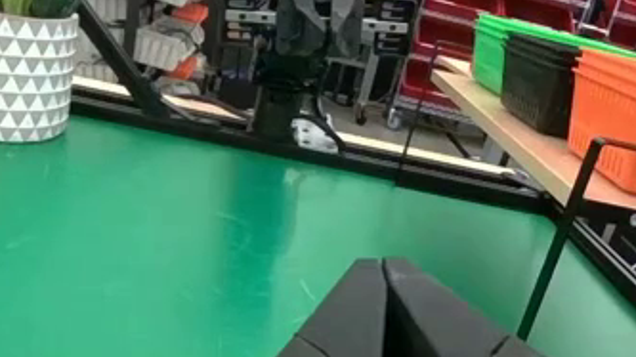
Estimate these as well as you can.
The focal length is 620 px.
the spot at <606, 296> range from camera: 58.1 centimeters
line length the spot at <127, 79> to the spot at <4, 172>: 22.6 centimeters
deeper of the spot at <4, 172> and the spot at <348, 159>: The spot at <348, 159>
